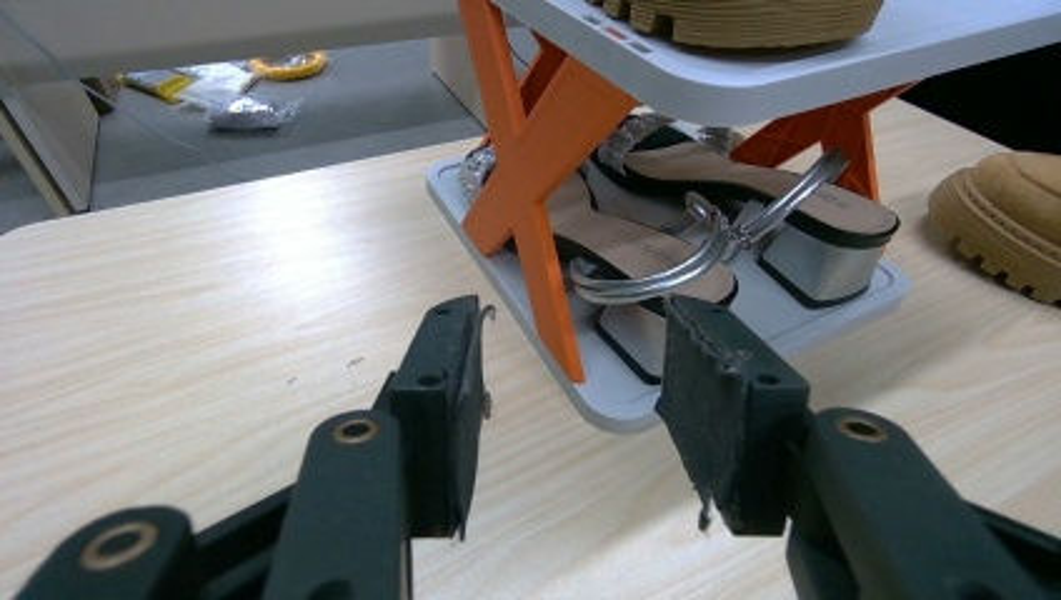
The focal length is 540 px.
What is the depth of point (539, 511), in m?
0.231
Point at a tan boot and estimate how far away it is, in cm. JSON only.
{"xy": [997, 201], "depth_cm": 34.1}
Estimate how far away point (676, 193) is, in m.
0.386
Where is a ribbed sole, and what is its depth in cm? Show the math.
Location: (704, 26)
Endpoints: (634, 25), (869, 25)
Span in the image = 869 - 634 = 235 px
Actual span: about 7.0 cm
Distance from the camera = focal length * actual span / span in the image = 540 * 7.0 / 235 = 16.1 cm
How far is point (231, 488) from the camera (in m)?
0.237
